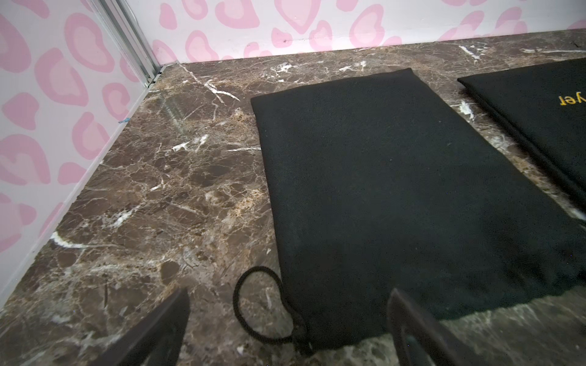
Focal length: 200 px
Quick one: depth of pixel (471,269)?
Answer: 13.0 centimetres.
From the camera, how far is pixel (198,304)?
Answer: 14.8 centimetres.
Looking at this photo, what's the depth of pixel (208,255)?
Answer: 16.7 centimetres.
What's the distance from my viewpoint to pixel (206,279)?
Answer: 15.7 centimetres.
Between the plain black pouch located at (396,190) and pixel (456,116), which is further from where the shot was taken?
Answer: Pixel (456,116).
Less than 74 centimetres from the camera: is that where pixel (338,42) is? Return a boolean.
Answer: True
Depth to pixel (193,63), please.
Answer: 35.9 centimetres.
